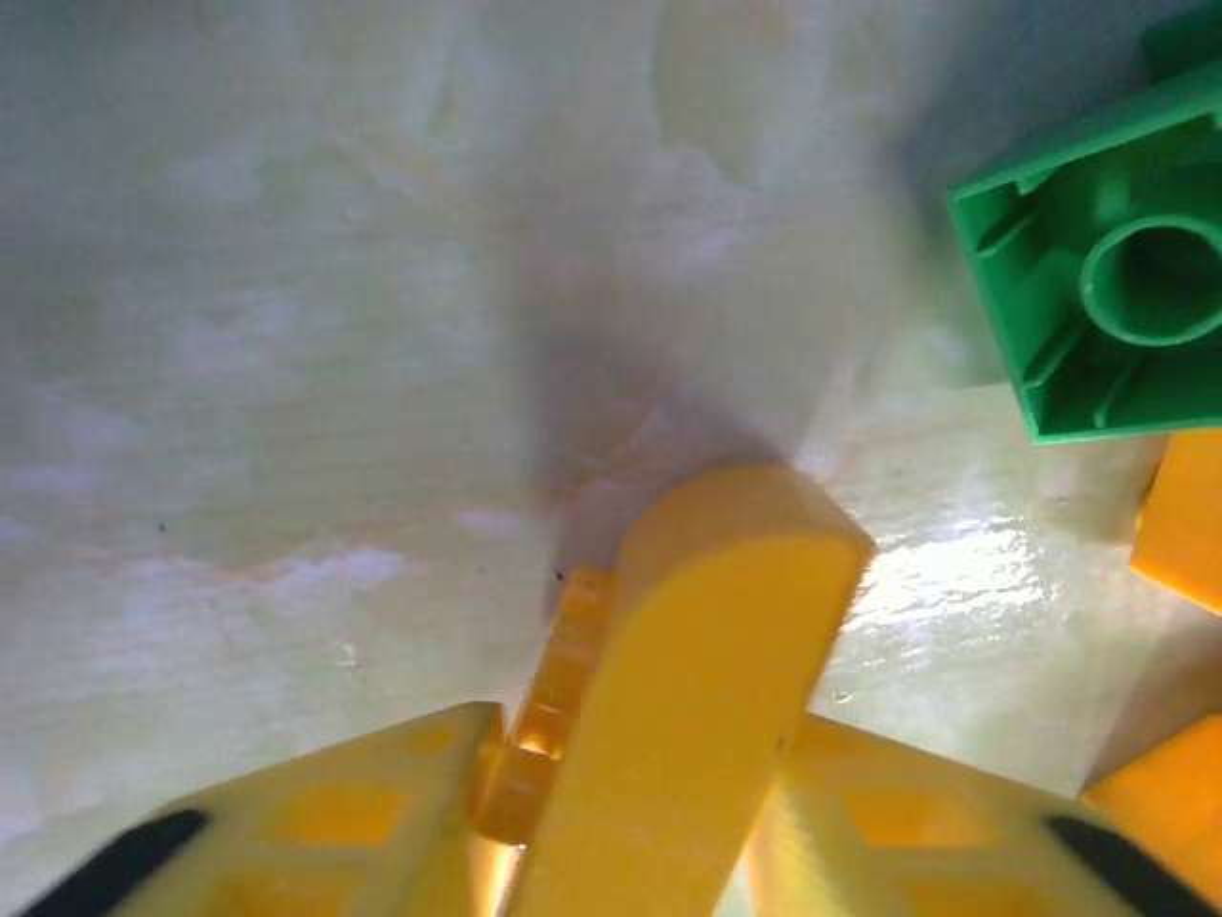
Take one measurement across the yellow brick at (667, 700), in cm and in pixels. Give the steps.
True size ≈ 2.0 cm
Edges: (595, 669), (779, 748)
Size in pixels = √((779 - 595)² + (748 - 669)²) = 200 px
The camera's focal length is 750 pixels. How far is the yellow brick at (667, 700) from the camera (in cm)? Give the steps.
Depth = focal length · true size / size in pixels = 750 · 2.0 / 200 = 7.5 cm
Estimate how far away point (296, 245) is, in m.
0.086
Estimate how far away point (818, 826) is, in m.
0.063
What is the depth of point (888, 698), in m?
0.106
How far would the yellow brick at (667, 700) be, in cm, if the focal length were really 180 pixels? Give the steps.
Depth = focal length · true size / size in pixels = 180 · 2.0 / 200 = 1.8 cm
